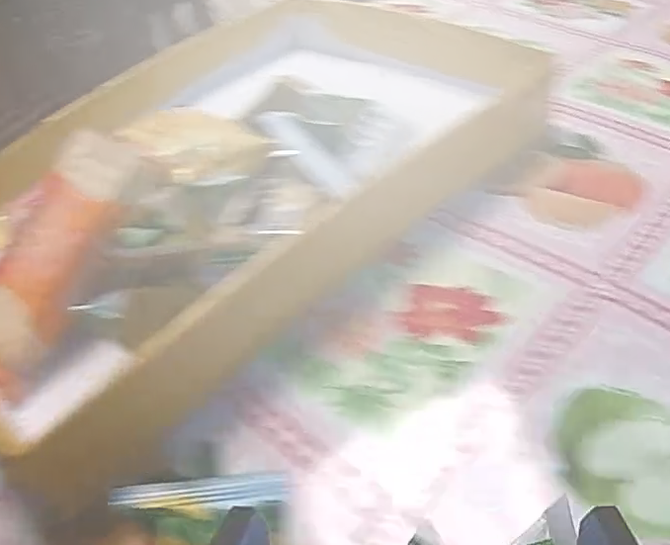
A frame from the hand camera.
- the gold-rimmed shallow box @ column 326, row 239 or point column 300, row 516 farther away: The gold-rimmed shallow box @ column 326, row 239
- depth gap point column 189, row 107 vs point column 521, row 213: 5.5 in
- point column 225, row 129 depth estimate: 11.4 in
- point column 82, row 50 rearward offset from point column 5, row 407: 16.4 in
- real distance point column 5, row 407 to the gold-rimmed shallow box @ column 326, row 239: 6.3 in
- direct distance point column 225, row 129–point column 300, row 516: 7.4 in
